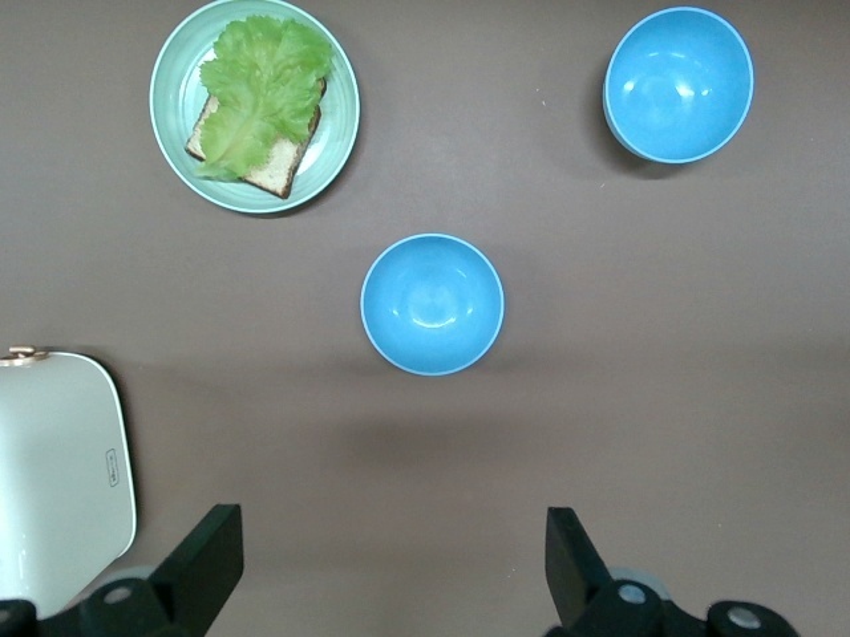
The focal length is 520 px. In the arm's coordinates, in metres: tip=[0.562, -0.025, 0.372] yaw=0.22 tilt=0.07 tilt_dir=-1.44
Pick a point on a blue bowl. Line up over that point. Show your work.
Blue bowl: at (433, 305)
Where the gripper would land: (421, 327)
Offset right in the picture ≈ 0.013 m
Offset up in the picture ≈ 0.022 m
Picture right, in the arm's axes = (cos(yaw), sin(yaw)) = (cos(0.22), sin(0.22)) = (0.976, 0.218)
Picture up, in the arm's axes = (-sin(yaw), cos(yaw)) = (-0.218, 0.976)
Move = offset right × picture right + offset up × picture up = 0.013 × (0.976, 0.218) + 0.022 × (-0.218, 0.976) = (0.008, 0.024) m
Target = tip + move = (0.562, -0.025) + (0.008, 0.024) = (0.570, -0.001) m
Length of the move = √(0.008² + 0.024²) = 0.025 m
Lined up before moving (within 0.02 m)? 0.025 ≥ 0.02, so no
